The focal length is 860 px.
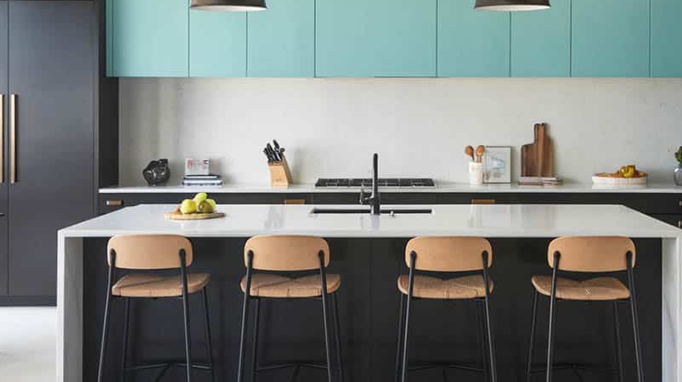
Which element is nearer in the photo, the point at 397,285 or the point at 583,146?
the point at 397,285

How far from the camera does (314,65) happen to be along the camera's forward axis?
6435mm

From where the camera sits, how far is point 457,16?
6.33 m

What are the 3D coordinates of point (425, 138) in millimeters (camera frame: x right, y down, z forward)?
(676, -416, 6831)

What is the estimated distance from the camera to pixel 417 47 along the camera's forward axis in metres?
6.37

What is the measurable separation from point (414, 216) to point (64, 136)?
3.20 meters

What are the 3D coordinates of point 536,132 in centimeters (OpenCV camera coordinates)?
(154, -47, 676)

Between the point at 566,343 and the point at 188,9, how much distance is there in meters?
3.78

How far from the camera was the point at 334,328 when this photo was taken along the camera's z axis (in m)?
4.20

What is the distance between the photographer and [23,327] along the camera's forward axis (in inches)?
232

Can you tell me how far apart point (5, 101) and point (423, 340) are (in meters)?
3.84

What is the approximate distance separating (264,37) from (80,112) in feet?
4.77

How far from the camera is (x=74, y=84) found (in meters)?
6.37

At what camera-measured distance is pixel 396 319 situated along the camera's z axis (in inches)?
165

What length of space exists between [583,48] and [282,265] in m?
3.57

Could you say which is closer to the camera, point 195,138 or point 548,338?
point 548,338

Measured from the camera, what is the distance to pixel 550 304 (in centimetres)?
389

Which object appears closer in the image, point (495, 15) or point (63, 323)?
point (63, 323)

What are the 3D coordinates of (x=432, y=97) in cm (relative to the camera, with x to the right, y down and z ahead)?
(73, -75, 681)

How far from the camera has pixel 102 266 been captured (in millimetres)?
4288

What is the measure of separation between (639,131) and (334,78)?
245 cm
